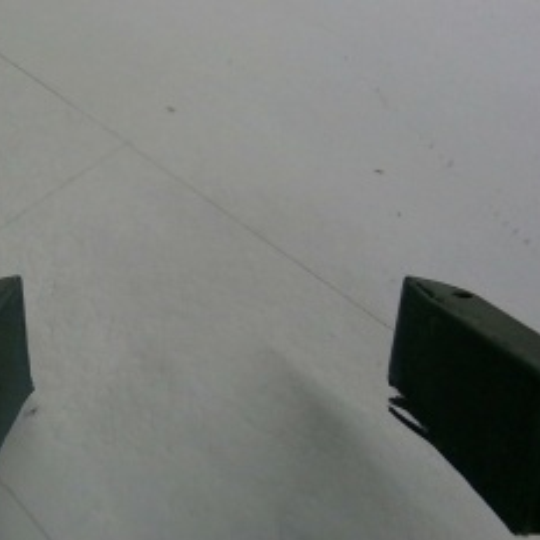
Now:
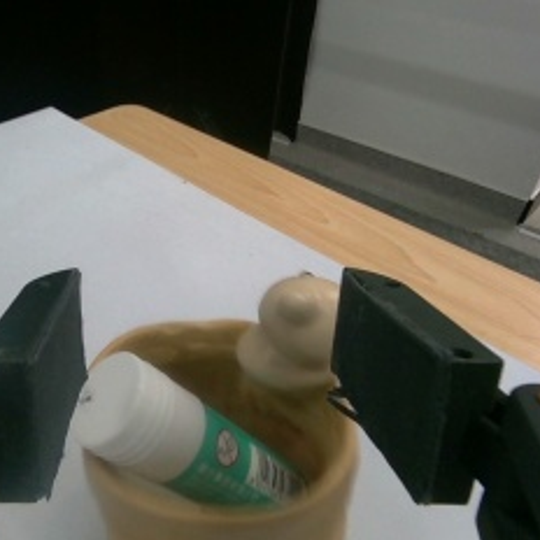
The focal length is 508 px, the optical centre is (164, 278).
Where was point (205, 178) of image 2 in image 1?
out of view
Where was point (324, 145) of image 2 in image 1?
out of view
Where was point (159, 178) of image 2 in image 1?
out of view
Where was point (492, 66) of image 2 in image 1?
out of view
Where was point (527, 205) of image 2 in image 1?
out of view
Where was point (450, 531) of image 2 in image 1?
out of view
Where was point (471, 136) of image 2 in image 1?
out of view
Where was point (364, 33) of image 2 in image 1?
out of view
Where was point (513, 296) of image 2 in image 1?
out of view
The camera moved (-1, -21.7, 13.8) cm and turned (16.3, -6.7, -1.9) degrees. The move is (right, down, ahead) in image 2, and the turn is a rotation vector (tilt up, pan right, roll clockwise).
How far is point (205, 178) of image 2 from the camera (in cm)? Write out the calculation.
In image 1: out of view, so can't triangulate
Depth by eye ≈ 44.6 cm
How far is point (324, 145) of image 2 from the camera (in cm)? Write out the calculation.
In image 1: out of view, so can't triangulate
Depth by eye ≈ 153.2 cm
